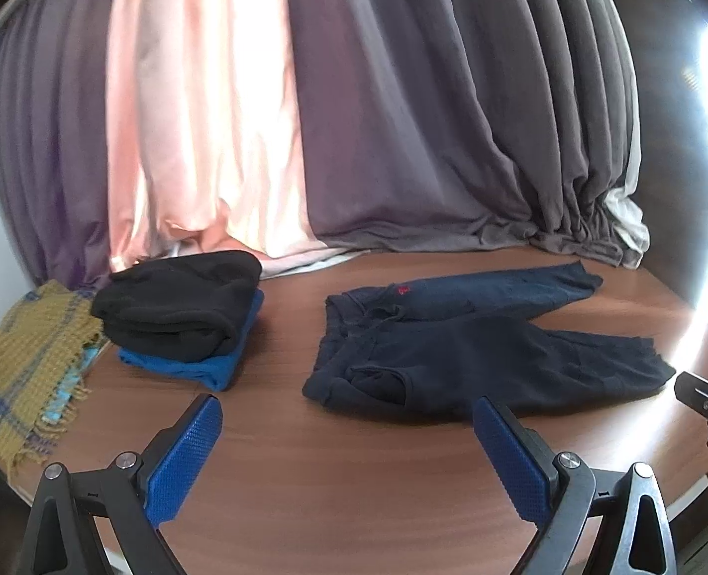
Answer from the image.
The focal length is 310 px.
How far back from the lens is point (404,59)?
17.8 inches

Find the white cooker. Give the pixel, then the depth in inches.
Not in frame

